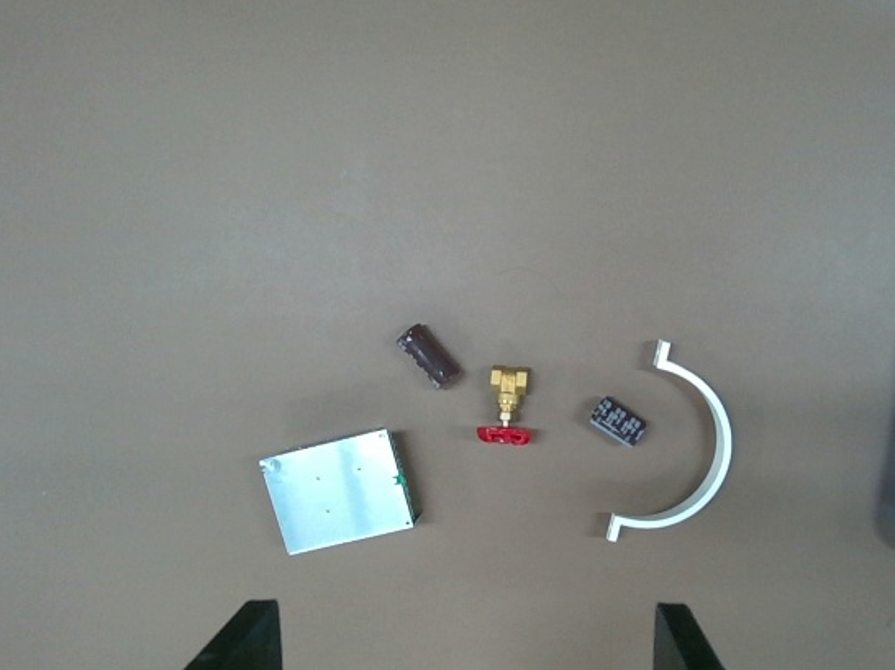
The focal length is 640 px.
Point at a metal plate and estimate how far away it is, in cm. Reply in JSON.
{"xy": [340, 490], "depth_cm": 60.7}
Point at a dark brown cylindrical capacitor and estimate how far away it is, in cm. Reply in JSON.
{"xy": [415, 341], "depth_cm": 59.9}
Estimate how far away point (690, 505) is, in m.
0.604
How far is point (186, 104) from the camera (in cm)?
60.7
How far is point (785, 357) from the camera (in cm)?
60.5
